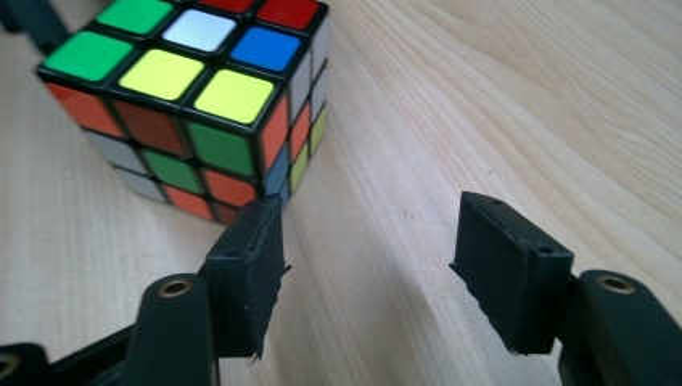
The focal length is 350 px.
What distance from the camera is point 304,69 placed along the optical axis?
8.2cm

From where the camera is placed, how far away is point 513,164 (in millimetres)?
154

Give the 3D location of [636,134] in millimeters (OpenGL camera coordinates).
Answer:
(146, 29, -171)

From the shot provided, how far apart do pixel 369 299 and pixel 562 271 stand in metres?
0.065

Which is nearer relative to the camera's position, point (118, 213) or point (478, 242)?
point (478, 242)

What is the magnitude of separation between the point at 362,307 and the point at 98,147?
8.9 cm

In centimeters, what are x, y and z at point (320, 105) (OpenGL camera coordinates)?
(-0.7, 3.2, -12.9)

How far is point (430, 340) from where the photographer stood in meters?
0.112

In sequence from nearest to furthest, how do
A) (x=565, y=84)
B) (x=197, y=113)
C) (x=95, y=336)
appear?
(x=197, y=113), (x=95, y=336), (x=565, y=84)

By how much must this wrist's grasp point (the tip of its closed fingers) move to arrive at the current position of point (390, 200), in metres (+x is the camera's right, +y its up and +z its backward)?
(0.011, 0.004, -0.026)

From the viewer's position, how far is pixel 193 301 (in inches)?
2.27

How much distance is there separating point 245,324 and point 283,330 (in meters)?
0.048

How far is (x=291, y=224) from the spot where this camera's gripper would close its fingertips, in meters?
0.031

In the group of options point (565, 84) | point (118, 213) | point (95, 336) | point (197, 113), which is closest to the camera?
point (197, 113)

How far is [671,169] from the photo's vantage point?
161 millimetres

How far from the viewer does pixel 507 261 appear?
7.3 centimetres

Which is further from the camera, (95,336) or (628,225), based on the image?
(628,225)

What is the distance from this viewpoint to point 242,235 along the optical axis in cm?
7.0

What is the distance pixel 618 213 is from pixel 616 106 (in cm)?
6.9

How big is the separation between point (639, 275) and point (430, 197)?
0.272ft

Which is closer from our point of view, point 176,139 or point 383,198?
point 176,139

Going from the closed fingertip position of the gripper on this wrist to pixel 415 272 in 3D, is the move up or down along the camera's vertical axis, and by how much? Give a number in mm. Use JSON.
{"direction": "down", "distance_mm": 22}

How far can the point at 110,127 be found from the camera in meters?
0.092

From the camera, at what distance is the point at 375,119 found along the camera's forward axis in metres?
0.160

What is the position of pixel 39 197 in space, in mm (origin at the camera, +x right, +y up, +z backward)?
(-107, -2, -124)

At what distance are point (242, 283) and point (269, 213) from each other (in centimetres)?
2.1

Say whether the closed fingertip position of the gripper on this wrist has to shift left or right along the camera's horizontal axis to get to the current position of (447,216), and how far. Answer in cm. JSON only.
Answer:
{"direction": "right", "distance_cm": 3.3}
